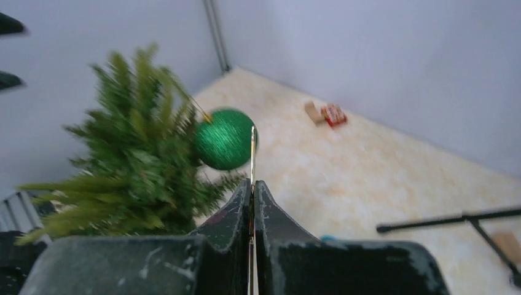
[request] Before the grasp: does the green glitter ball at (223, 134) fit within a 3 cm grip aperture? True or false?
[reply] False
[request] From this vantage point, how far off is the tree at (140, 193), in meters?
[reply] 0.280 m
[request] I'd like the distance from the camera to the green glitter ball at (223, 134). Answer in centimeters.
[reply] 29.3 cm
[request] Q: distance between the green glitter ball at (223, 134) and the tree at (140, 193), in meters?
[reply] 0.107 m
